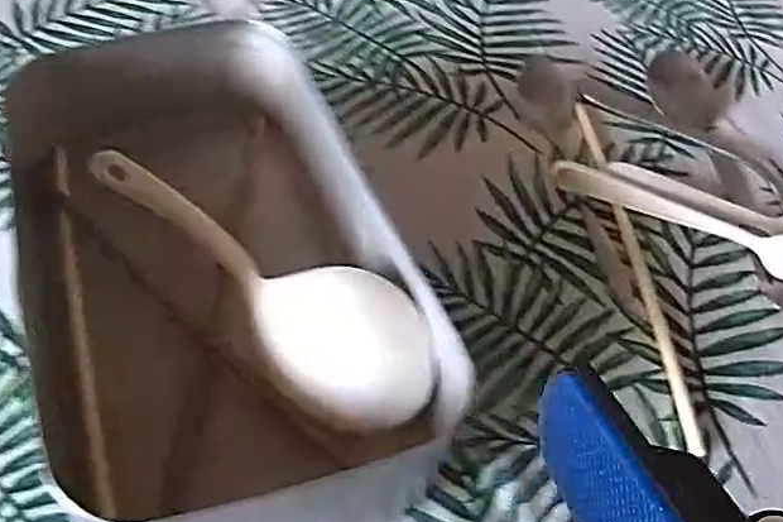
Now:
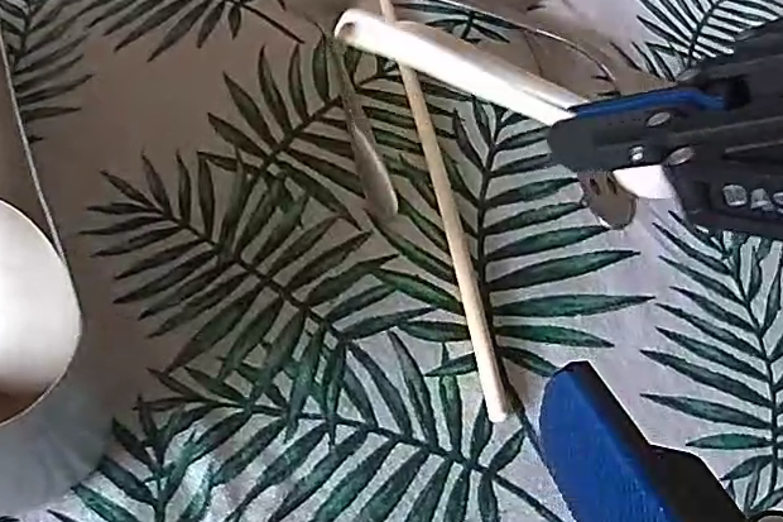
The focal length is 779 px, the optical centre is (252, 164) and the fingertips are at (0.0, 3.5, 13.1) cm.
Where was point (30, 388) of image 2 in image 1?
[382, 429]
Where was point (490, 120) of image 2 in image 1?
[687, 225]
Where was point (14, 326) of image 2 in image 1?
[389, 380]
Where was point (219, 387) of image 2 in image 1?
[514, 428]
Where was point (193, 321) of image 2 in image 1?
[489, 377]
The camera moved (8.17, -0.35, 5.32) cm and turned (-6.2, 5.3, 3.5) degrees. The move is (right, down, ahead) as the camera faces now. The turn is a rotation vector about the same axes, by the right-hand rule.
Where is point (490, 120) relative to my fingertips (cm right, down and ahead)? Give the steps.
In image 1: (687, 225)
Lens distortion: too large to triangulate
Estimated depth ≈ 28.0 cm
Right of the camera ≈ 8.9 cm
Down from the camera ≈ -1.6 cm
Offset = (right, down, depth) − fingertips = (8.9, -1.6, 28.0) − (0.0, 3.5, 13.1) = (8.9, -5.1, 14.9) cm
If I closed now, would that point be between the fingertips? no
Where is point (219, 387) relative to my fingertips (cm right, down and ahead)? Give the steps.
In image 1: (514, 428)
Lens distortion: too large to triangulate
Estimated depth ≈ 21.2 cm
Right of the camera ≈ -0.9 cm
Down from the camera ≈ 6.3 cm
Offset = (right, down, depth) − fingertips = (-0.9, 6.3, 21.2) − (0.0, 3.5, 13.1) = (-0.9, 2.8, 8.1) cm
If I closed now, would that point be between the fingertips? no
